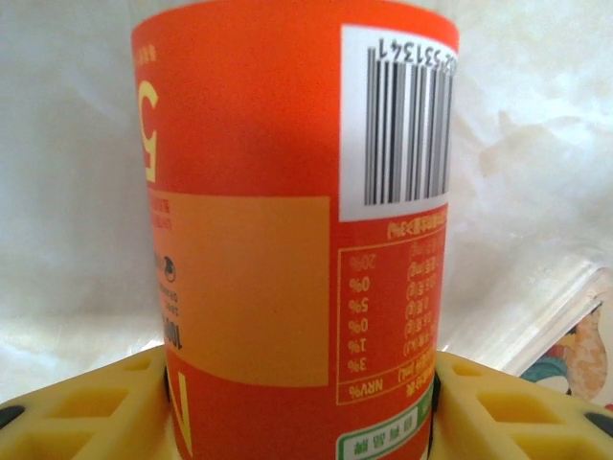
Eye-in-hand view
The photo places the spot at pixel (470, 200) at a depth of 11.4 centimeters.
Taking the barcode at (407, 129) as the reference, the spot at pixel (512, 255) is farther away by 6.4 centimeters.
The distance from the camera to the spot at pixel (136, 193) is 10.5 centimeters.
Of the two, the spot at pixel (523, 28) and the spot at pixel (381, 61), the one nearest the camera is the spot at pixel (381, 61).
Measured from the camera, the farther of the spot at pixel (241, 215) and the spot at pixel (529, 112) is the spot at pixel (529, 112).
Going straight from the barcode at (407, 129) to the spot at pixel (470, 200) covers 6.9 centimeters.
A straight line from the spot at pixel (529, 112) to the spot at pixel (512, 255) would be 4.3 centimeters long.
